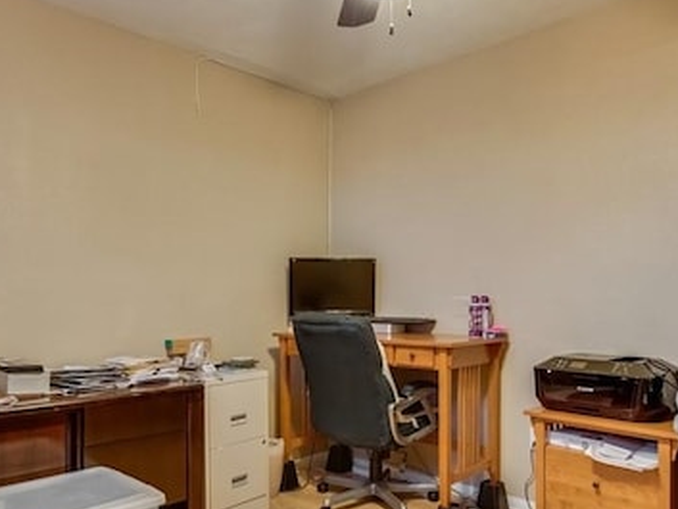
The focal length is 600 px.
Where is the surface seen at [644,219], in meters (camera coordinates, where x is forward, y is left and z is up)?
(2.72, -1.34, 0.14)

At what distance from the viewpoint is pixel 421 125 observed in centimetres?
357

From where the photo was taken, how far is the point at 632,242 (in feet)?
9.02

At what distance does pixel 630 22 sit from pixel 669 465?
6.26 feet

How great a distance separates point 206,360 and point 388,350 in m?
0.93

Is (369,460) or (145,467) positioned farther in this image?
(369,460)

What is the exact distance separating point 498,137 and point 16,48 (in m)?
2.32

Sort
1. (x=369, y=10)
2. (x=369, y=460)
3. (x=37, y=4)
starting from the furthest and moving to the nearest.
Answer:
(x=369, y=460) → (x=37, y=4) → (x=369, y=10)

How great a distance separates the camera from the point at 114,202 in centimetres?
290

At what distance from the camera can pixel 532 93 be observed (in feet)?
10.3

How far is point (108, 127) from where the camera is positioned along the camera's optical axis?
114 inches

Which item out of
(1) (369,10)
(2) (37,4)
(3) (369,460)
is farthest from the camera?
(3) (369,460)

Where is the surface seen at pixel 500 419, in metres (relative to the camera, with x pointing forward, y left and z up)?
(3.12, -0.84, -0.87)

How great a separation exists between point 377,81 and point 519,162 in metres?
1.08

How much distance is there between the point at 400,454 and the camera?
3538 mm

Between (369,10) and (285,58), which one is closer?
(369,10)

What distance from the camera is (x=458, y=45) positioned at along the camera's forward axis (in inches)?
128

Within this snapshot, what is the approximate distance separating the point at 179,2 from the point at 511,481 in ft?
9.18

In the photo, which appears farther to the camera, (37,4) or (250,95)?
(250,95)

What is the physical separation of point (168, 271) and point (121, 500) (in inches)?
54.6

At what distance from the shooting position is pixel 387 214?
3703mm

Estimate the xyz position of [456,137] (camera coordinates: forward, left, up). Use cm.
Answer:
(341, -64, 63)

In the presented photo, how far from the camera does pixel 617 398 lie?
2351 millimetres
